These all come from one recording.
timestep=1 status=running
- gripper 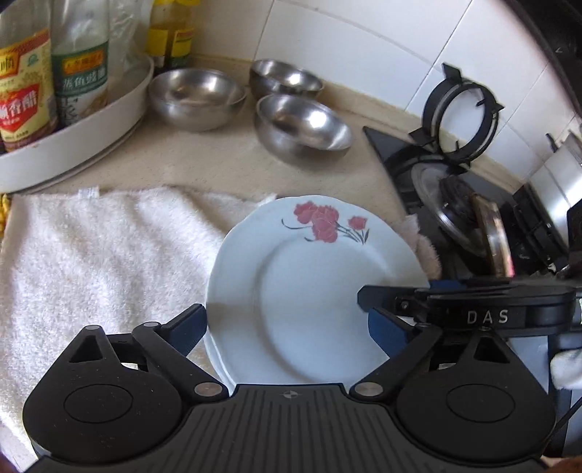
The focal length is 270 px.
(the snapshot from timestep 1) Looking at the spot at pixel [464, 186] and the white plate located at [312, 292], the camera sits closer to the white plate located at [312, 292].
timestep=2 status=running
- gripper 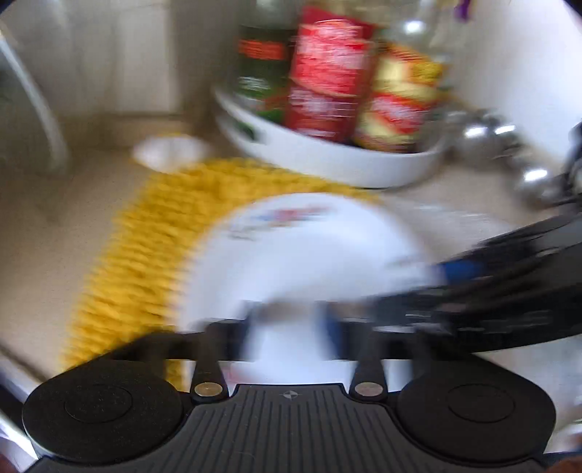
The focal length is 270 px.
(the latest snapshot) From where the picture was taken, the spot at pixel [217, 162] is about 237 mm away.
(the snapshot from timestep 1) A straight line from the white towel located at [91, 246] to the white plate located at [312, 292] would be 165 mm long.
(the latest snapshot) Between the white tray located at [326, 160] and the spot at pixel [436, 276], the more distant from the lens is the white tray located at [326, 160].
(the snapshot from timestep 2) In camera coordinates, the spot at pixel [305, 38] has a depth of 151 mm.
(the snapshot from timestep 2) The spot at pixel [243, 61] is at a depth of 202 mm.
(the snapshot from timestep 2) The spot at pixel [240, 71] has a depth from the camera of 213 mm.
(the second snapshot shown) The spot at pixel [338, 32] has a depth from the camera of 135 mm.
